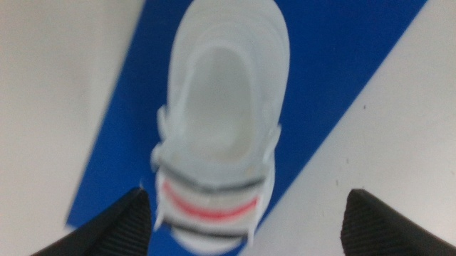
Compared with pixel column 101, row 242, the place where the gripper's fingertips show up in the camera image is higher.
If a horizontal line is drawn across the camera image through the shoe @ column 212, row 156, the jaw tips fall below it.
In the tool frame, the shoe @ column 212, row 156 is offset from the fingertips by 1 cm left, 0 cm up and 5 cm forward.
